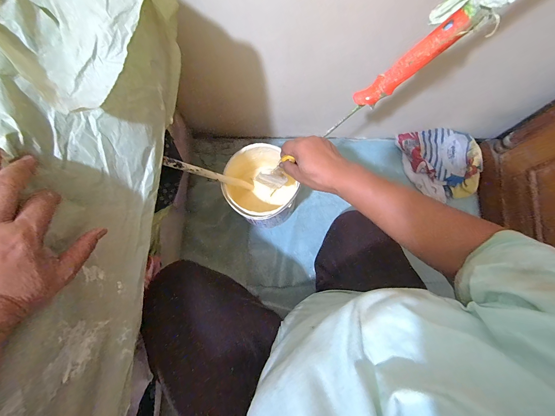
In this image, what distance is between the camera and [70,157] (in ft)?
0.918

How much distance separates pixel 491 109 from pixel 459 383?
2.546 ft

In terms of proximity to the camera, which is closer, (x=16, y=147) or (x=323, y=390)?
(x=323, y=390)

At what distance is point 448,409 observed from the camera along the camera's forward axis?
174 mm

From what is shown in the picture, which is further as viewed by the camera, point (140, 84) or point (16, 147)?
point (140, 84)

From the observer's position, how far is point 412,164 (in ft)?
2.458

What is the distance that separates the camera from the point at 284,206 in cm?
55.9

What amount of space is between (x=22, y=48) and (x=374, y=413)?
0.439 metres

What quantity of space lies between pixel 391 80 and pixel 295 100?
31.9cm

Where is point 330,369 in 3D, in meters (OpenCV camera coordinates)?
(0.046, 0.142, 0.218)

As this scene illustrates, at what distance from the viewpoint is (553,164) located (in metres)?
0.543

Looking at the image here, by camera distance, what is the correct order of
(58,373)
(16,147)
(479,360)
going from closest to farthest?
(479,360), (16,147), (58,373)

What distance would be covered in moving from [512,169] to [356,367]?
0.714m

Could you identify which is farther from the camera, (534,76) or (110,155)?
(534,76)

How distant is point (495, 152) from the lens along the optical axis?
26.89 inches

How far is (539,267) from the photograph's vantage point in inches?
8.94

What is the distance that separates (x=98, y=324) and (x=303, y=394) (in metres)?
0.273

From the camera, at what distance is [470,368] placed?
0.189 m

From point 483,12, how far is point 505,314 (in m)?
0.324

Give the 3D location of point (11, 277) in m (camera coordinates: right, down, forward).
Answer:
(-0.219, 0.057, 0.204)

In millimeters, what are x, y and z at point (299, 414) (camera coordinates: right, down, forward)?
(17, 158, 190)

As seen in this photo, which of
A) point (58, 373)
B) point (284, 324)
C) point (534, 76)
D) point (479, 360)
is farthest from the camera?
point (534, 76)

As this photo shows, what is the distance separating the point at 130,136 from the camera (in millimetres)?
309
